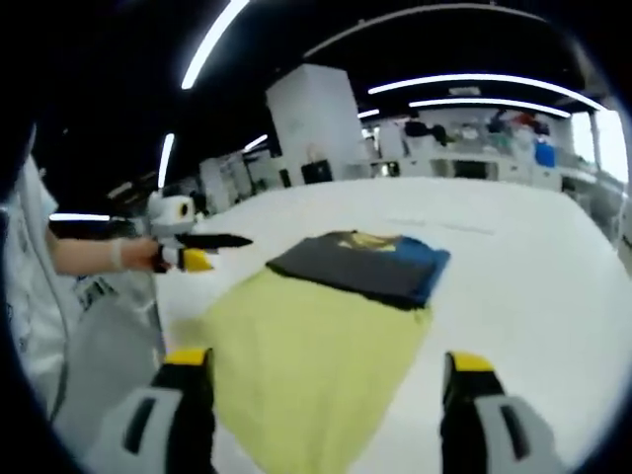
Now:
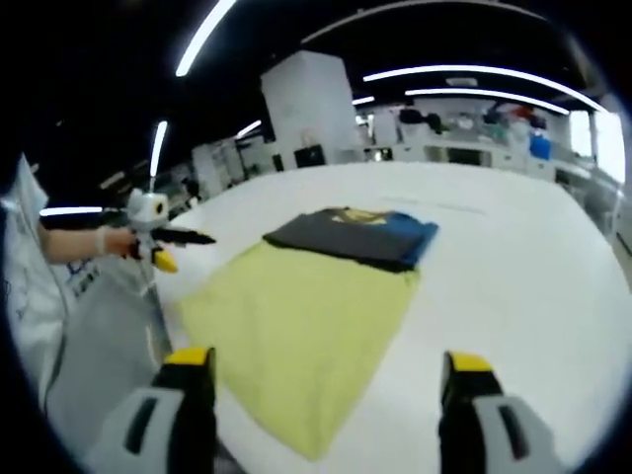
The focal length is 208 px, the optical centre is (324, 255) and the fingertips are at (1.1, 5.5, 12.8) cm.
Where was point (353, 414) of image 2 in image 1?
[356, 458]
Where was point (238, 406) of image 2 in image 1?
[236, 445]
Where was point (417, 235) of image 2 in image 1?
[428, 264]
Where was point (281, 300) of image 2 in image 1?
[285, 338]
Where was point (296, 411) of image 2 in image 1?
[297, 452]
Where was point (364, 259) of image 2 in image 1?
[373, 293]
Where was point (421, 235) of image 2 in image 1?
[432, 264]
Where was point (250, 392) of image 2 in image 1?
[249, 431]
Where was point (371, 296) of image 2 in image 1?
[380, 337]
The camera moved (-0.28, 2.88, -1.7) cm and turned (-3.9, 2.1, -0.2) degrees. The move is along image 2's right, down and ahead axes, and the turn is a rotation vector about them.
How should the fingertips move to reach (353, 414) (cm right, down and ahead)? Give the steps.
In image 1: (356, 458)
Lens distortion: too large to triangulate
Estimated depth ≈ 13.5 cm
Right of the camera ≈ 2.4 cm
Down from the camera ≈ 13.3 cm
Offset = (right, down, depth) - fingertips = (2.4, 13.3, 13.5) - (1.1, 5.5, 12.8) = (1.3, 7.8, 0.7) cm
Would the fingertips close on that exact spot? no
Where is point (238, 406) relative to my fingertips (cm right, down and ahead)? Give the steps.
In image 1: (236, 445)
Lens distortion: too large to triangulate
Estimated depth ≈ 15.2 cm
Right of the camera ≈ -8.6 cm
Down from the camera ≈ 15.0 cm
Offset = (right, down, depth) - fingertips = (-8.6, 15.0, 15.2) - (1.1, 5.5, 12.8) = (-9.7, 9.5, 2.4) cm
Would the fingertips close on that exact spot? no
